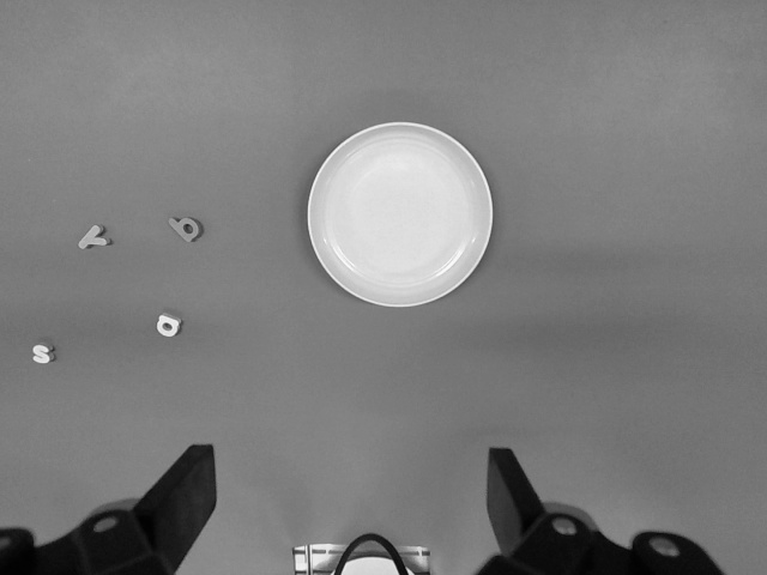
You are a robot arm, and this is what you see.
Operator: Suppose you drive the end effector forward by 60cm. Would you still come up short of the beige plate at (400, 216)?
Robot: No.
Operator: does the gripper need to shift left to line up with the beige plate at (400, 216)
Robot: No.
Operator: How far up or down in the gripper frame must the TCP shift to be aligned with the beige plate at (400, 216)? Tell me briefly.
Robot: Estimate: 9.9cm up.
